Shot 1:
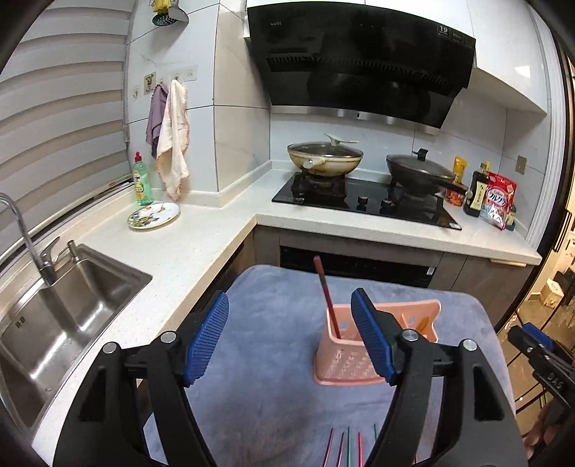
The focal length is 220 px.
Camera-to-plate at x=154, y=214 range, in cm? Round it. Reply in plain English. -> Along the camera's viewing axis, the plate at x=154, y=214 is 69 cm out.
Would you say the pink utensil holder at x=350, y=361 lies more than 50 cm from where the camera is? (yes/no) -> no
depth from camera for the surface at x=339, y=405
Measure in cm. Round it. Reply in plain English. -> From where the picture was taken, the surface at x=339, y=405 is about 27 cm away.
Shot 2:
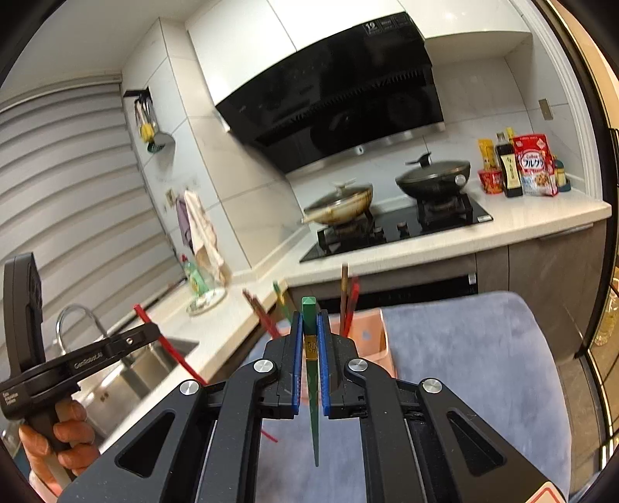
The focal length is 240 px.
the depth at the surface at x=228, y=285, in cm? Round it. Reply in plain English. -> The photo places the surface at x=228, y=285 at a depth of 106 cm.
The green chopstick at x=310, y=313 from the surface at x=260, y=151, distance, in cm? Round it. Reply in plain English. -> The surface at x=260, y=151 lies at a distance from the green chopstick at x=310, y=313 of about 125 cm.
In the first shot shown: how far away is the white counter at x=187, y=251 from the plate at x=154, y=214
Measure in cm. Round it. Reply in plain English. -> The actual distance between the plate at x=154, y=214 and the white counter at x=187, y=251 is close to 29 cm.
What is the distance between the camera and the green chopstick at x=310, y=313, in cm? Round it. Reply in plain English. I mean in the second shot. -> The camera sees the green chopstick at x=310, y=313 at a depth of 11 cm.
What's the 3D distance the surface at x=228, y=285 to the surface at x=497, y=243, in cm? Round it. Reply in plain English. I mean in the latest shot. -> The distance separating the surface at x=228, y=285 and the surface at x=497, y=243 is roughly 107 cm.
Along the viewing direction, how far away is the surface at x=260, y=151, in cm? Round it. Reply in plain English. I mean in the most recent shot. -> Judging by eye, the surface at x=260, y=151 is 118 cm from the camera.
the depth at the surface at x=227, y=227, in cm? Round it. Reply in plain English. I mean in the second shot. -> From where the picture was taken, the surface at x=227, y=227 is about 93 cm away.
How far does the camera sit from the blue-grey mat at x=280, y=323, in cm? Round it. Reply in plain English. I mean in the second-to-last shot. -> The blue-grey mat at x=280, y=323 lies at roughly 42 cm from the camera.
